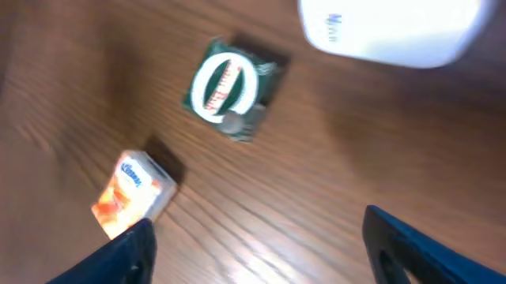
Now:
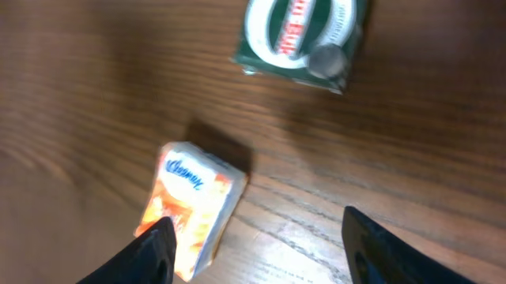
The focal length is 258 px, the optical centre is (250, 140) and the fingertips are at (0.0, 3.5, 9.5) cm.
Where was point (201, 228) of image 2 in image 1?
[134, 215]
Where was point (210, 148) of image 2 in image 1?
[159, 158]
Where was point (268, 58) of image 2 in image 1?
[199, 111]
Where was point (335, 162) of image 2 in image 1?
[237, 190]
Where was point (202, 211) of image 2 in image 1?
[137, 203]
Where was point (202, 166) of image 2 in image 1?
[145, 172]
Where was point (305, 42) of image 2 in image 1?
[224, 106]
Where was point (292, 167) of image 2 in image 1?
[208, 186]
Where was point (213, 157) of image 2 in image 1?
[157, 166]
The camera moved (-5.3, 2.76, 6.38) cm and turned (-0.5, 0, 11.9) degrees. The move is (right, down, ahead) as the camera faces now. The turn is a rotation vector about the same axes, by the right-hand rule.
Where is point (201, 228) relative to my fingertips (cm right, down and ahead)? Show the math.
In image 1: (134, 215)
Lens distortion: small
With the camera's turn undone = (134, 215) rotated by (0.5, 0, -11.9) degrees = (152, 235)
Parallax in x = 152 − 201 = -49 px
Pixels from centre = 152 − 250 = -98 px
Depth = (focal length × move right − pixels from centre × move ahead) ÷ parallax = (258 × (-5.3) − (-98) × 6.38) ÷ (-49) = (-1367.4 − (-625.24)) ÷ (-49) = -742.16 ÷ (-49) = 15.1 cm
Right of the camera = (x − centre x) × depth ÷ focal length = (201 − 250) × 15.1 ÷ 258 = -2.9 cm
Down from the camera = (y − centre y) × depth ÷ focal length = (228 − 140) × 15.1 ÷ 258 = 5.2 cm
Offset = (right, down, depth) − fingertips = (-2.9, 5.2, 15.1) − (0.0, 3.5, 9.5) = (-2.9, 1.7, 5.6) cm
Between the fingers? no
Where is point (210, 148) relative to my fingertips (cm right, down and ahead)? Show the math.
In image 1: (159, 158)
Lens distortion: small
With the camera's turn undone = (159, 158) rotated by (0.5, 0, -11.9) degrees = (165, 174)
Parallax in x = 165 − 210 = -45 px
Pixels from centre = 165 − 250 = -85 px
Depth = (focal length × move right − pixels from centre × move ahead) ÷ parallax = (258 × (-5.3) − (-85) × 6.38) ÷ (-45) = (-1367.4 − (-542.3)) ÷ (-45) = -825.1 ÷ (-45) = 18.3 cm
Right of the camera = (x − centre x) × depth ÷ focal length = (210 − 250) × 18.3 ÷ 258 = -2.8 cm
Down from the camera = (y − centre y) × depth ÷ focal length = (148 − 140) × 18.3 ÷ 258 = 0.6 cm
Offset = (right, down, depth) − fingertips = (-2.8, 0.6, 18.3) − (0.0, 3.5, 9.5) = (-2.8, -2.9, 8.8) cm
Between the fingers? no
